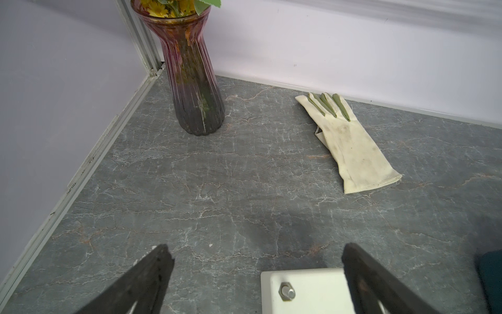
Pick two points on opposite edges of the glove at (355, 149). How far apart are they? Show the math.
Real size ≈ 24.1 cm
Opposite edges: (326, 93), (375, 188)
Size in pixels = √((375 - 326)² + (188 - 93)²) = 107 px
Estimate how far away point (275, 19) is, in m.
0.398
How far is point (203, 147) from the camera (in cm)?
37.3
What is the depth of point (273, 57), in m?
0.460
